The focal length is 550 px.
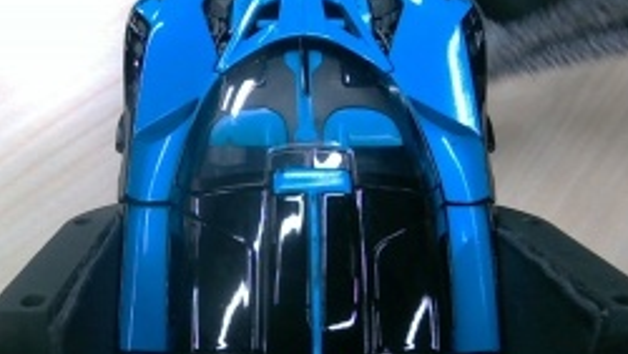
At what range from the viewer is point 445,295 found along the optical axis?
0.082 metres

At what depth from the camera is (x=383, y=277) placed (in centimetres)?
8.1

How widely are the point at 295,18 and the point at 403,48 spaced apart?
0.019 meters

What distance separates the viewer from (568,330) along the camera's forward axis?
0.227ft

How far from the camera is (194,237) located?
0.082 metres

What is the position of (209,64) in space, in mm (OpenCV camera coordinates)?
(-17, -19, 89)

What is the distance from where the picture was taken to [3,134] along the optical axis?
0.216 meters

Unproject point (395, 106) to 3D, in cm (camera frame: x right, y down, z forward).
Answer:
(1.3, -1.1, 8.9)

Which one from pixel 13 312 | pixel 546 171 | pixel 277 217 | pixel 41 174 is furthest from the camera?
pixel 546 171

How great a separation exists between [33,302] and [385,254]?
0.160ft

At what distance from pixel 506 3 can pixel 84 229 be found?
14.3cm

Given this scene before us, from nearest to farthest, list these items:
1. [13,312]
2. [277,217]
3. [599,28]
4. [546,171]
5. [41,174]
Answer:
1. [13,312]
2. [277,217]
3. [599,28]
4. [41,174]
5. [546,171]

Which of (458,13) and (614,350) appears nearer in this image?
(614,350)

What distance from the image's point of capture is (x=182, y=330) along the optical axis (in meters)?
0.079

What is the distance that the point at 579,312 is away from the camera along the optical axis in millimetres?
67

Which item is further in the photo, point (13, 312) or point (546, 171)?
point (546, 171)

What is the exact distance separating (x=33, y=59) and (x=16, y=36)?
18 millimetres

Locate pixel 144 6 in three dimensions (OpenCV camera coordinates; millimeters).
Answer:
(-29, -30, 93)

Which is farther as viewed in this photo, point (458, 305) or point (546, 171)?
point (546, 171)

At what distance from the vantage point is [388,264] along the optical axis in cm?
8.1

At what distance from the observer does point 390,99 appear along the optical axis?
0.294 ft

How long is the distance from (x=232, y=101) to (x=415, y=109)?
2.9 cm
